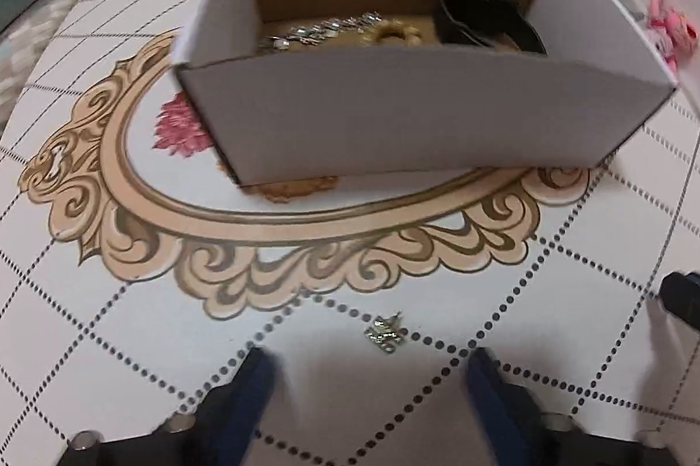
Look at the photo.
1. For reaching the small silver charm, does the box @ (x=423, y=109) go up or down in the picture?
down
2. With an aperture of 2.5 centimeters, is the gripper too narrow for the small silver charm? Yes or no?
no
